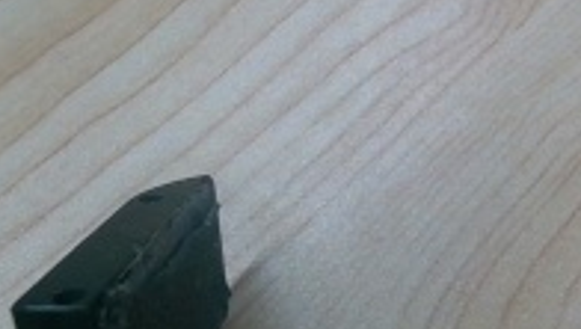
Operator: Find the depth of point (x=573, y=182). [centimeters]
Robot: 10.8cm.
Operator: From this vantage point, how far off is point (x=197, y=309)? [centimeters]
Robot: 8.6cm.
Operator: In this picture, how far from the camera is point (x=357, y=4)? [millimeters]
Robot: 137mm.
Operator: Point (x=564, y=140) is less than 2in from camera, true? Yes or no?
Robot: No.
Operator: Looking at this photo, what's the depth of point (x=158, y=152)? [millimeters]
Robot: 124mm.
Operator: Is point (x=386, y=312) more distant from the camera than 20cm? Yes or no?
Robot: No.
